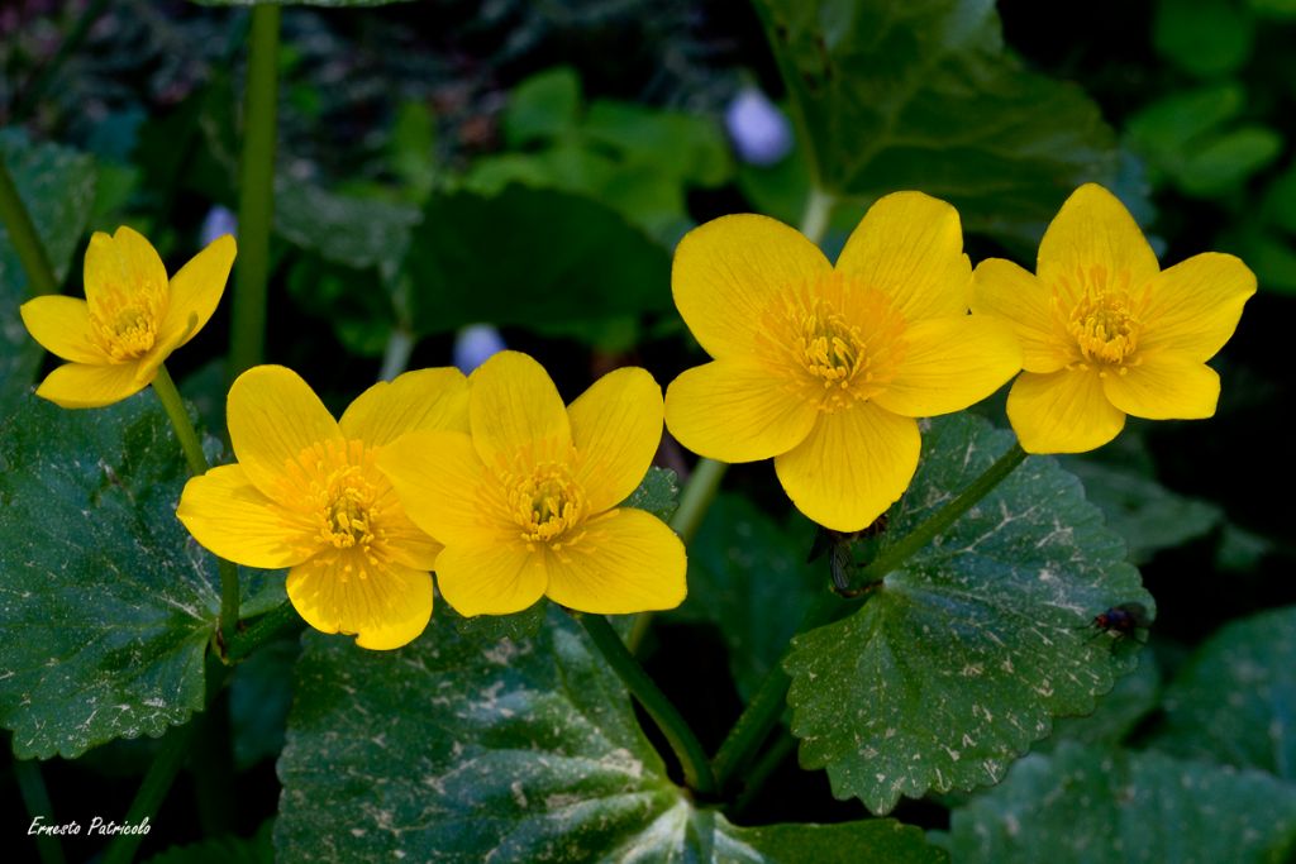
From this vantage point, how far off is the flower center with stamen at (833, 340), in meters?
0.222
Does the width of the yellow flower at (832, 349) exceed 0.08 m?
no
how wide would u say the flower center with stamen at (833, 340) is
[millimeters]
16
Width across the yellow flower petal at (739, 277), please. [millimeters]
17
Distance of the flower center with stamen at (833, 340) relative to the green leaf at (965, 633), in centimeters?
4.9
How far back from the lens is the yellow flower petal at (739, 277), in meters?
0.229
